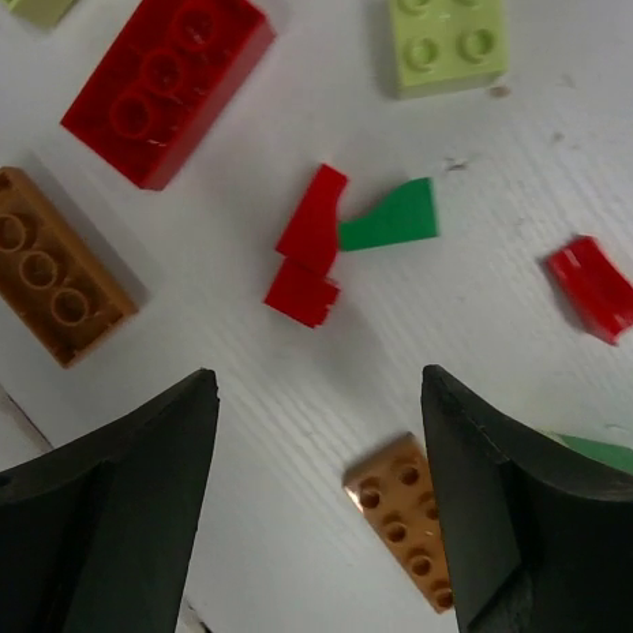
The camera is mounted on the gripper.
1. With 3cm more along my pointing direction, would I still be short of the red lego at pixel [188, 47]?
yes
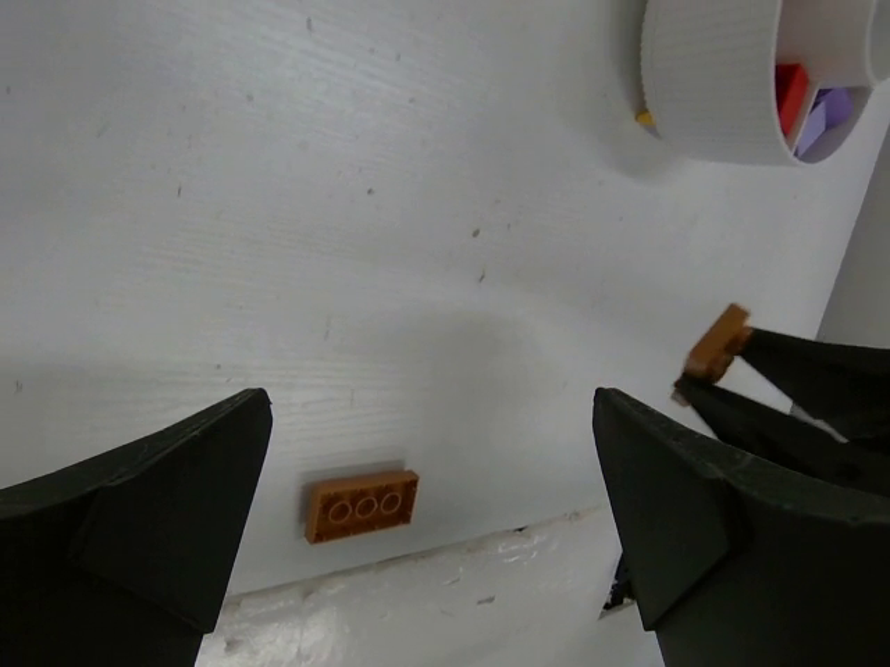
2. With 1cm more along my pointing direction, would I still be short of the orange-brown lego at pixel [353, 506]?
yes
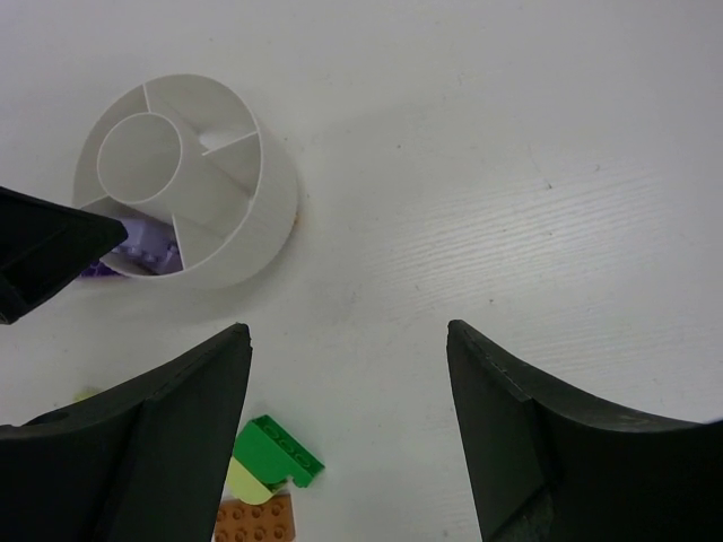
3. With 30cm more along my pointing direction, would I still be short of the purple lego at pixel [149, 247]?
no
